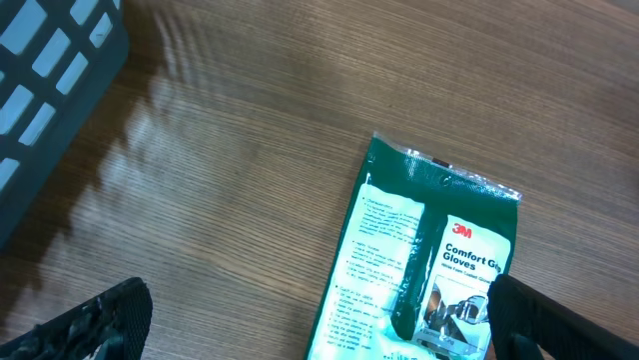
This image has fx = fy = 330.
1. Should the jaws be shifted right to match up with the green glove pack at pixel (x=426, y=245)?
yes
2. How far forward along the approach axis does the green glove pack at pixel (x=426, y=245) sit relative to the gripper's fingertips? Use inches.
4.9 in
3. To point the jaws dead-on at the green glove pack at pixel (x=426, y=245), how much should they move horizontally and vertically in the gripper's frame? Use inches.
right: 3.1 in, down: 3.0 in
